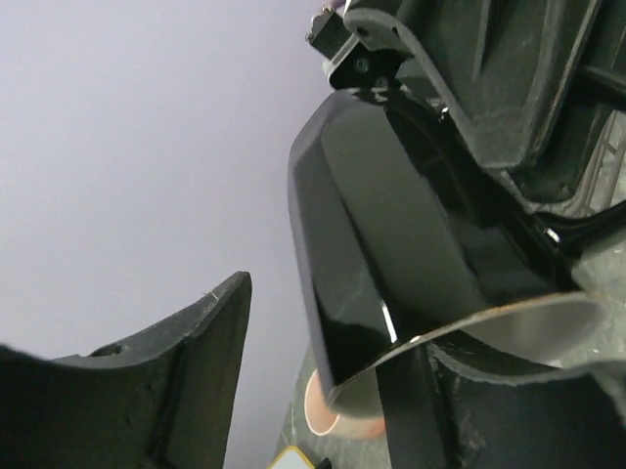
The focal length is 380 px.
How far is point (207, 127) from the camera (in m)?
0.633
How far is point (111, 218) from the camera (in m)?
0.572
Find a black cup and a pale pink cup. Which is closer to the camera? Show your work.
Black cup: at (416, 248), depth ≈ 9.9 cm
Pale pink cup: at (323, 422), depth ≈ 50.6 cm
Comparison: 9.9 < 50.6
Closer to the camera: black cup
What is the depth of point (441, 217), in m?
0.100
